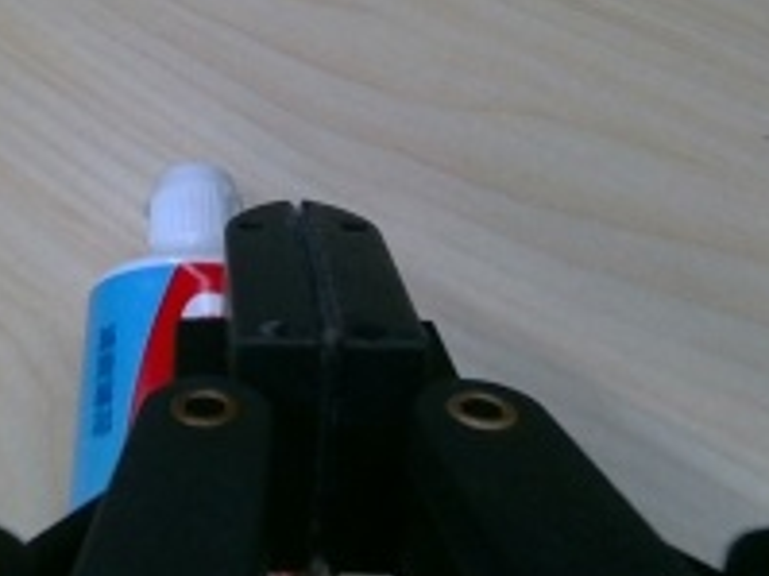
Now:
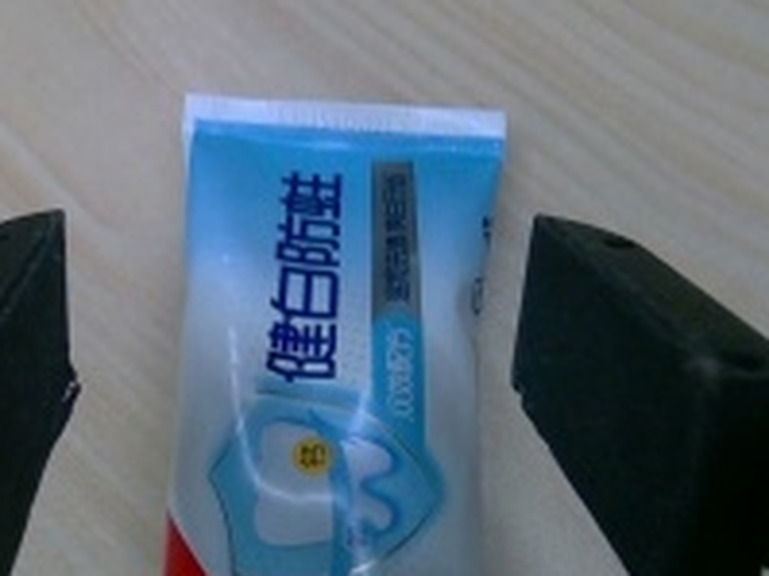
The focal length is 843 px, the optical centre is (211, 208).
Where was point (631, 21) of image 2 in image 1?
[279, 119]
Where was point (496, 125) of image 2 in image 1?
moved
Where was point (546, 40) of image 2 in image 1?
[206, 146]
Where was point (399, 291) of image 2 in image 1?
moved
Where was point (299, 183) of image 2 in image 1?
moved
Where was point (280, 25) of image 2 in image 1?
out of view
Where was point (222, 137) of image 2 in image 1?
moved
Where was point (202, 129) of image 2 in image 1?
moved
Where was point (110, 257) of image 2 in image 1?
out of view
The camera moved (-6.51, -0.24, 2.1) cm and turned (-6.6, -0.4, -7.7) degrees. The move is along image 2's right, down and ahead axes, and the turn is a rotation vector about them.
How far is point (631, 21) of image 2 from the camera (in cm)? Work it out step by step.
Match in image 1: (279, 119)
Lens distortion: small
Without the rotation = (279, 119) rotated by (6.6, 0.4, 7.7) degrees = (304, 30)
Parallax in x = 304 - 631 = -327 px
Pixels from centre = 304 - 211 = 93 px
Depth = (focal length * move right - pixels from centre * move ahead) / parallax = (843 * (-6.51) - 93 * 2.1) / (-327) = (-5487.93 - 195.3) / (-327) = -5683.23 / (-327) = 17.4 cm
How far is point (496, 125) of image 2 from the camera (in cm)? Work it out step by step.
Match in image 1: it moved, so can't triangulate
Estimated depth: about 15.6 cm
